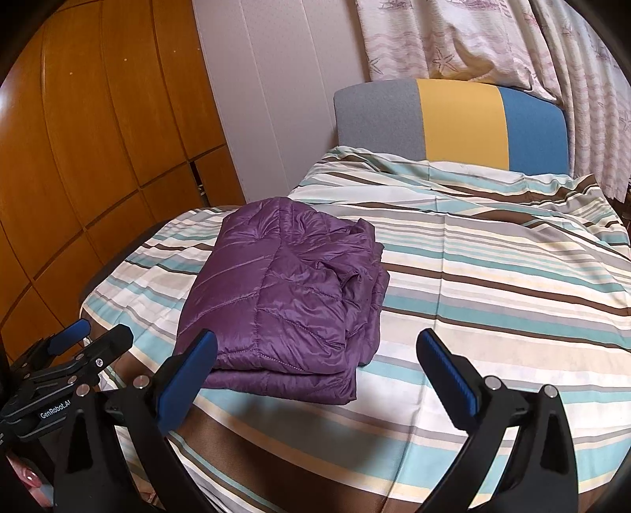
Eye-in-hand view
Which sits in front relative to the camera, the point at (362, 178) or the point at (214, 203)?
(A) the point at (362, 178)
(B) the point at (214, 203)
(A)
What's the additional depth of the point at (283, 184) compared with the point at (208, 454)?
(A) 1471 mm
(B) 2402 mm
(A)
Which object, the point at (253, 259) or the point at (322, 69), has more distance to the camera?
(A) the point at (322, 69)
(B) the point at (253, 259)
(A)
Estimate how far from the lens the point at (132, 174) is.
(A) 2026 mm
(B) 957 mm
(B)
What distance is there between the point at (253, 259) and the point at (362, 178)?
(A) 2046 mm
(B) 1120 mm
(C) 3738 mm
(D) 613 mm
(D)
